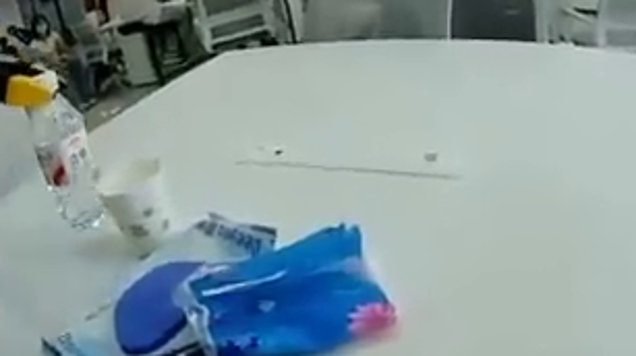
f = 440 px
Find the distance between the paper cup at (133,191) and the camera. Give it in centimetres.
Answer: 40.8 centimeters
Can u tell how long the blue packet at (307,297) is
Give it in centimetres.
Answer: 13.7 centimeters
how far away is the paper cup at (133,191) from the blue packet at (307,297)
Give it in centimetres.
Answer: 20.8 centimeters
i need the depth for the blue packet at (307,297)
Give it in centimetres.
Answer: 31.8 centimeters
